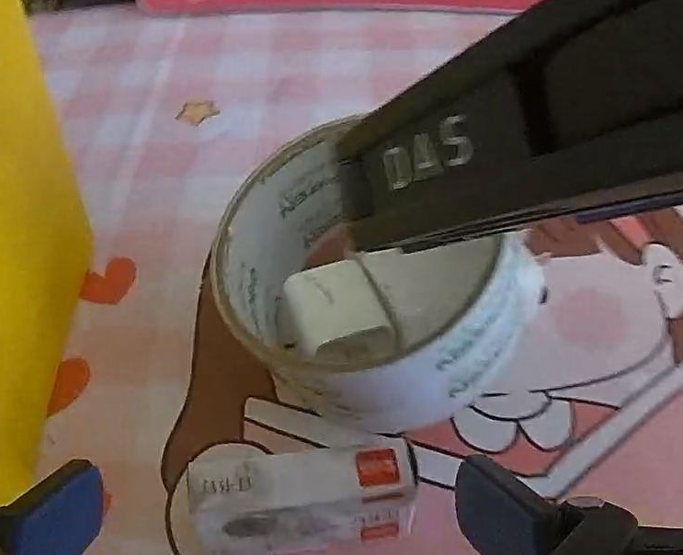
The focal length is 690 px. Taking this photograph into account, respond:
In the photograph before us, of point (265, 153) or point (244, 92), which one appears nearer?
point (265, 153)

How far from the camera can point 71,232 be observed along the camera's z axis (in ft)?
0.768

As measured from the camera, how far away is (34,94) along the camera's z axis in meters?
0.199

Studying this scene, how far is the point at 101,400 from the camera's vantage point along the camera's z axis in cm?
21.1

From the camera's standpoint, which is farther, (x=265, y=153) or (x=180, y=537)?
(x=265, y=153)

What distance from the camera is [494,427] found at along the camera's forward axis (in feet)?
0.669

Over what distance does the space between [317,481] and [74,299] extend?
127 mm

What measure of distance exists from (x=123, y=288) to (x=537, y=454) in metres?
0.155

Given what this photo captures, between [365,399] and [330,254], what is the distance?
0.216 ft

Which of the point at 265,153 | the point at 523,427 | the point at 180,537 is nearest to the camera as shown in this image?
the point at 180,537

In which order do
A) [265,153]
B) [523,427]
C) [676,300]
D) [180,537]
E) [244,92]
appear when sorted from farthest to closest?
1. [244,92]
2. [265,153]
3. [676,300]
4. [523,427]
5. [180,537]

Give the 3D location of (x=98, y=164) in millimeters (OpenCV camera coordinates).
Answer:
(-109, -52, 296)

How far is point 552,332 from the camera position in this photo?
9.01 inches

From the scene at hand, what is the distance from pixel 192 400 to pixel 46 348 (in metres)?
0.052

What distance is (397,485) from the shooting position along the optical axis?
0.160m

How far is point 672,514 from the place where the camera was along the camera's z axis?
0.181m

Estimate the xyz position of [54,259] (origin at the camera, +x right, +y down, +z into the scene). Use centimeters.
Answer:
(-9.7, -0.7, 21.9)

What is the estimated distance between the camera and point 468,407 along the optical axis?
0.687 feet

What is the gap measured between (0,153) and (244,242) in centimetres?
7.7

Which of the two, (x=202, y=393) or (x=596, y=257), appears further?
(x=596, y=257)

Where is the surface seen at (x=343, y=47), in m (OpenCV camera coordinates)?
(0.002, -0.125, 0.361)

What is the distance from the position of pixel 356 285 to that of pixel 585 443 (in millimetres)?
86

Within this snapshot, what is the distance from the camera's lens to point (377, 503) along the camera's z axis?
16.0 cm
